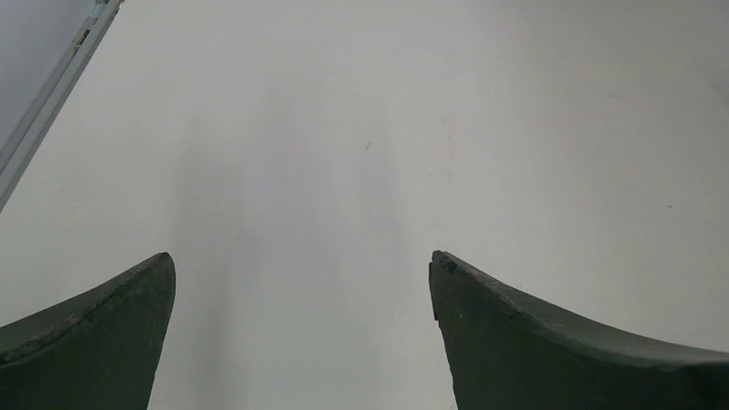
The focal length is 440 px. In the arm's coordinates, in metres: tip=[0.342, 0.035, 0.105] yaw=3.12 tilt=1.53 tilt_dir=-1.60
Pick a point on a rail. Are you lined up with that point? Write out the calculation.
Rail: at (4, 164)
Going straight down, the gripper lands at: (301, 361)
Error right in the picture ~ -0.236 m
Error up in the picture ~ 0.163 m
Picture right, in the arm's axes = (cos(yaw), sin(yaw)) = (cos(3.12), sin(3.12)) = (-1.000, 0.022)
Picture up, in the arm's axes = (-sin(yaw), cos(yaw)) = (-0.022, -1.000)
Move = error right * picture right + error up * picture up = -0.236 * (-1.000, 0.022) + 0.163 * (-0.022, -1.000) = (0.232, -0.168) m
Goal = tip + move = (0.342, 0.035) + (0.232, -0.168) = (0.574, -0.133) m
Length of the move = sqrt(0.232**2 + (-0.168)**2) = 0.286 m
Lined up (within 0.02 m)? 0.286 >= 0.02, so no
